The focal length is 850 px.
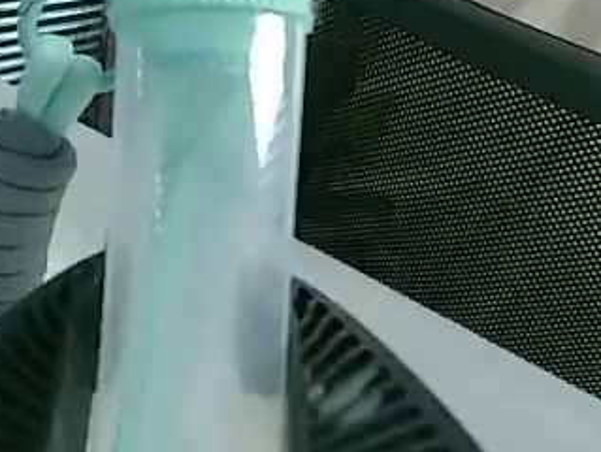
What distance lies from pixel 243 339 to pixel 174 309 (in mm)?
10

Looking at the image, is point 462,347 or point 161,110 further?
point 462,347

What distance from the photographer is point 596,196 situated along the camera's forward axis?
0.553m

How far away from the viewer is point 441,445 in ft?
0.330

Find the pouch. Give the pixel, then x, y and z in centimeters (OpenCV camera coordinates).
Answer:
(194,247), at (-1.5, 0.3, 11.9)

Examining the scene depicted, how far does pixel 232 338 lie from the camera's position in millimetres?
119

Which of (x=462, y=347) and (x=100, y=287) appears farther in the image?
(x=462, y=347)

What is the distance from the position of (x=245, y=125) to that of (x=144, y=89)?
0.016 m

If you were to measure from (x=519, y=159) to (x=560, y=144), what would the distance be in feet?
0.089

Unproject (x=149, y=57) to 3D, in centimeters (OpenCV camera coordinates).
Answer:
(-2.1, -2.4, 11.8)

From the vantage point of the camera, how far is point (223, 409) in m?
0.118

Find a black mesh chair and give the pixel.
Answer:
(500, 174)

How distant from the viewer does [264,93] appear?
4.70 inches

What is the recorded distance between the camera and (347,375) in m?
0.111

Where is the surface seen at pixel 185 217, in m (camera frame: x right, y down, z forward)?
(-0.016, -0.001, 0.119)

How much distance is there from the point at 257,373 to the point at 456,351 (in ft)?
1.118

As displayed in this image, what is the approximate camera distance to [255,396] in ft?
0.386

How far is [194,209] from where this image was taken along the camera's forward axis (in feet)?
0.388
